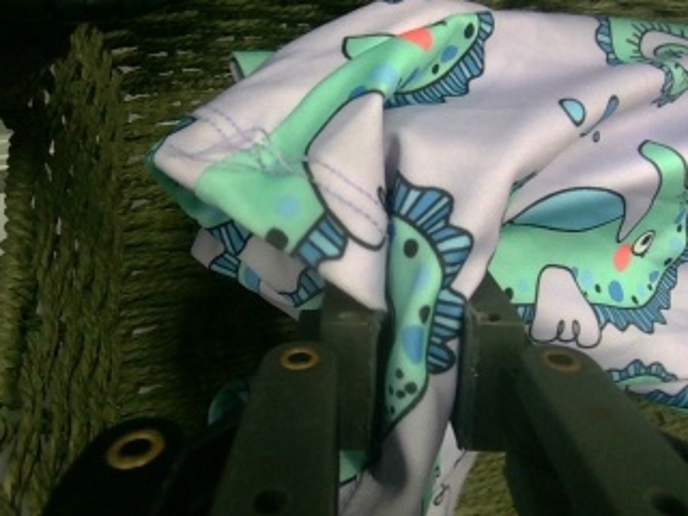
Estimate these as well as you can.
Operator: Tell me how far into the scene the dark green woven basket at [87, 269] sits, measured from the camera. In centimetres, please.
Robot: 16.0 centimeters.
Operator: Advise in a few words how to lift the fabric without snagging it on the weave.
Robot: pinch a fold and lift slowly upward
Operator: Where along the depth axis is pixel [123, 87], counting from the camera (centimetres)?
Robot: 22.8 centimeters.
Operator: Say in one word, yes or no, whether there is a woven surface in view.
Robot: Yes
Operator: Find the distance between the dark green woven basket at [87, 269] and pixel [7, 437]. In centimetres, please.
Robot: 6.6 centimeters.
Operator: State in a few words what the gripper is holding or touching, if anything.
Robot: pale fabric with green creatures printed on it
